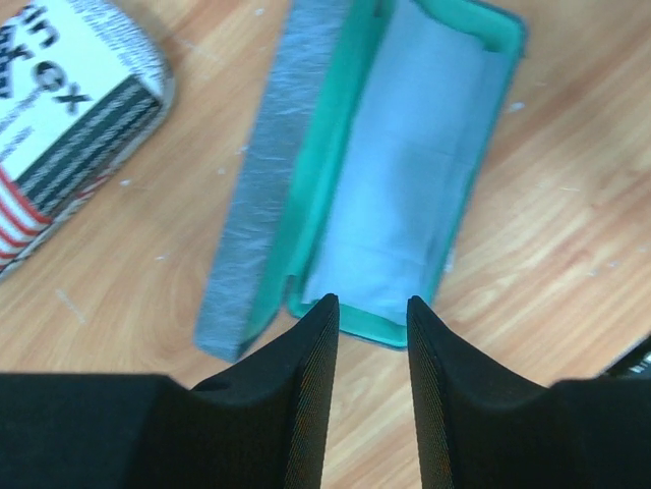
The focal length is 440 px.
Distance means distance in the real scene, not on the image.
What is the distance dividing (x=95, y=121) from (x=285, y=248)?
97mm

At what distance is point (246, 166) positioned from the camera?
0.448 ft

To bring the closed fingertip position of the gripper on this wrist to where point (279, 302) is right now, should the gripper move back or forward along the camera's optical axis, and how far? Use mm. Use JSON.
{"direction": "forward", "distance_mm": 53}

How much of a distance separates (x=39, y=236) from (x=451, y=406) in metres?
0.219

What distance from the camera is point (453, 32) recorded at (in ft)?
0.641

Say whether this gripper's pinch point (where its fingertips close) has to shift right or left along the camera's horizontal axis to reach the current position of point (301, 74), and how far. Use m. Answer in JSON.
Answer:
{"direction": "left", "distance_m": 0.022}

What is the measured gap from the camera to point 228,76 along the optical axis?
0.215 metres

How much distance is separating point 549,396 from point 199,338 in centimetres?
12.8

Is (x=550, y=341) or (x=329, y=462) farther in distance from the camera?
(x=329, y=462)

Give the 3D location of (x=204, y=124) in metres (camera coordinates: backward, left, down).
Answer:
(-0.220, 0.058, -0.058)

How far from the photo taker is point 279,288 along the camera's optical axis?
7.48 inches

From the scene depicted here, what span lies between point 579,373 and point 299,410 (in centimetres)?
20.6

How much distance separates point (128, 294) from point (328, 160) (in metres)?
0.126

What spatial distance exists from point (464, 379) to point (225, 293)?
8.8 cm

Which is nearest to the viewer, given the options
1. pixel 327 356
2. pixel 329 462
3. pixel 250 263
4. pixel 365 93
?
pixel 327 356

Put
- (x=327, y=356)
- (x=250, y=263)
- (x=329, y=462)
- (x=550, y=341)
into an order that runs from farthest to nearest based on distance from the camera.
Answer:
(x=329, y=462) → (x=550, y=341) → (x=250, y=263) → (x=327, y=356)

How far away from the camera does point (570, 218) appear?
0.209m

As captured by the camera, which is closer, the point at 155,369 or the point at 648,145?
the point at 648,145

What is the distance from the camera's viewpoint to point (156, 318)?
0.773ft

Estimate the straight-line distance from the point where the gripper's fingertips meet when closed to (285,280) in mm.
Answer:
62

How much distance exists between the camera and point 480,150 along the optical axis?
19.3 cm

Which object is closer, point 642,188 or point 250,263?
point 250,263

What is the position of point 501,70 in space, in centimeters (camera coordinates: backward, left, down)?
(-19.1, -8.0, -7.8)

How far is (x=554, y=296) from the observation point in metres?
0.215

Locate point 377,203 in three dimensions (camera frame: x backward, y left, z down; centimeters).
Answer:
(-20.6, -2.5, -1.9)

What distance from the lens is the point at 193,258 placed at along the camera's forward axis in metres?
0.229

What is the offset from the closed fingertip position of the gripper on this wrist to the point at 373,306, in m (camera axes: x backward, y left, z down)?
(-0.067, -0.009, 0.010)
